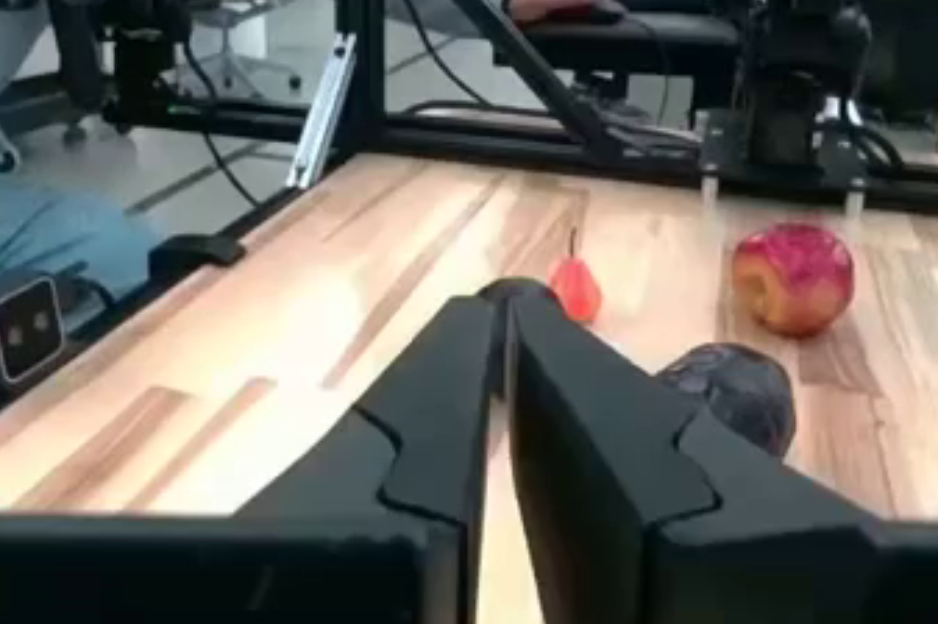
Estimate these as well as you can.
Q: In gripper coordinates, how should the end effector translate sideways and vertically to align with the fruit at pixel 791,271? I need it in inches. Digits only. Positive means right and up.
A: 7.5, -6.3
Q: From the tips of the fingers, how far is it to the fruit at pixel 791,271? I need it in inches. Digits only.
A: 16.7
